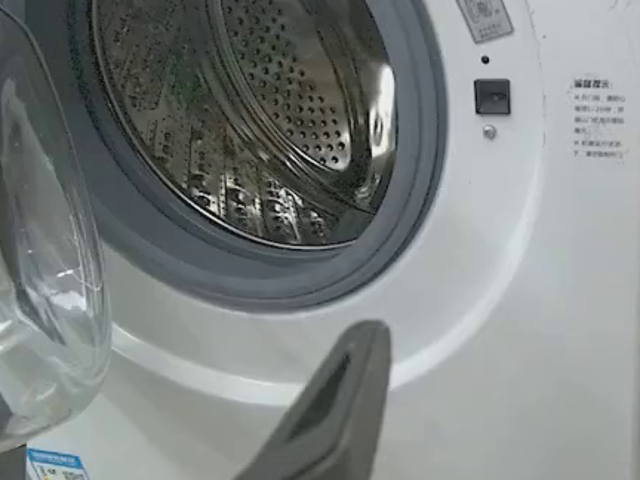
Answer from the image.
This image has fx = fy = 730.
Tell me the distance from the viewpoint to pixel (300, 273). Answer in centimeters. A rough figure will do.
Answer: ~58 cm
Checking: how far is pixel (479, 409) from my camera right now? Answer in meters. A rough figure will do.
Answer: ~0.52 m
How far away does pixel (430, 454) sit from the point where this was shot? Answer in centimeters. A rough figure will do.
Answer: ~56 cm
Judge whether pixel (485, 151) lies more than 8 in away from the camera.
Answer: Yes
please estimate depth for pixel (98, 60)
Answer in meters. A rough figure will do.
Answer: ~0.66 m
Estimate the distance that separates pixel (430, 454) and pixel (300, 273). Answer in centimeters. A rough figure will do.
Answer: ~17 cm
